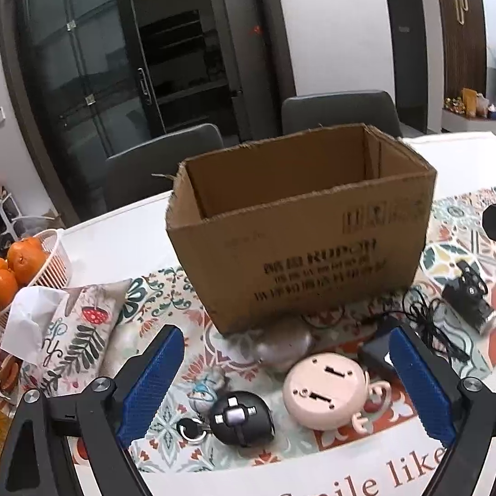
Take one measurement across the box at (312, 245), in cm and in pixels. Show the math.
Physical size ≈ 20.2 cm
Opposite edges: (285, 135), (328, 310)
Apparent size = √((328 − 285)² + (310 − 135)²) = 180 px
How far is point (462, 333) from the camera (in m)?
0.24
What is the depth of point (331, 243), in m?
0.23
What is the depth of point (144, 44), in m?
2.20
